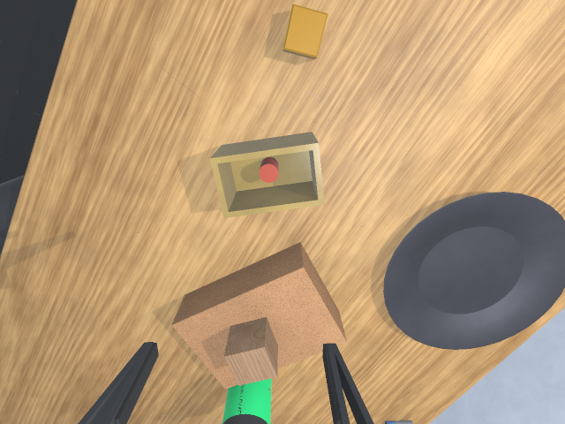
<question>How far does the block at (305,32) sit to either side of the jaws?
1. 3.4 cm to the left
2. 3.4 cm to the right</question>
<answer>2</answer>
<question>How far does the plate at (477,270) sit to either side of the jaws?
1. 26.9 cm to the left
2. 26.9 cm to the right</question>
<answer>2</answer>
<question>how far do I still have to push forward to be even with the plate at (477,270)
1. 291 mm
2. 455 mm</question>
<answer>1</answer>
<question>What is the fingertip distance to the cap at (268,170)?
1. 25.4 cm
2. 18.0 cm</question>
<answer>1</answer>
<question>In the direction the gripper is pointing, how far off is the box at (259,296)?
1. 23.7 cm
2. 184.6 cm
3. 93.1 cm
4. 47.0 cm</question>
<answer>1</answer>
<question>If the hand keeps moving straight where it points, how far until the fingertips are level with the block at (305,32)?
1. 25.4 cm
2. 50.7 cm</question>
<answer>1</answer>
